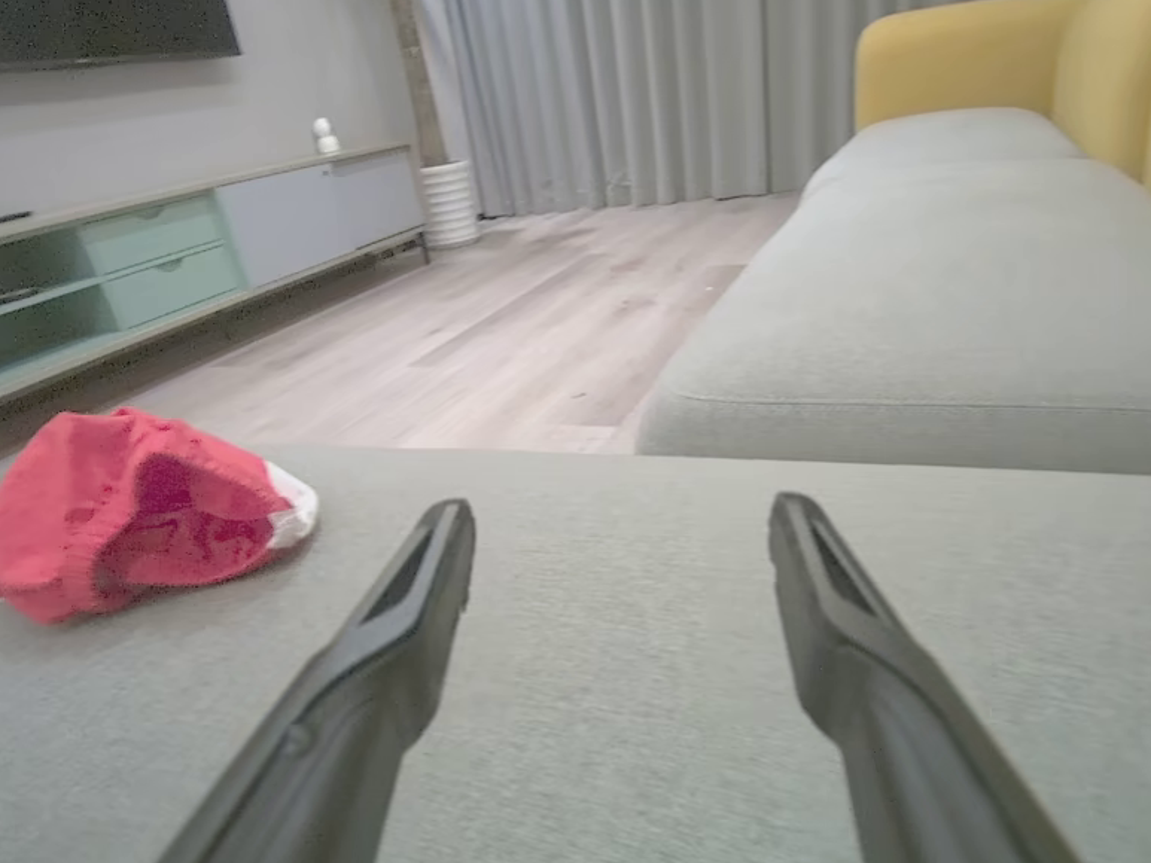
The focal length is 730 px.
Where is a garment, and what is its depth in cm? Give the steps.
Position in the image: (137, 505)
Edge pixels: (107, 417), (153, 586)
Apparent span = √((153 - 107)² + (586 - 417)²) = 175 px
Real span ≈ 9.2 cm
Depth = focal length × real span / apparent span = 730 × 9.2 / 175 = 38.4 cm
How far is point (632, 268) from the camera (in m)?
2.564
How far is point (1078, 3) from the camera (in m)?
2.121
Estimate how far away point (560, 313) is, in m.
2.189
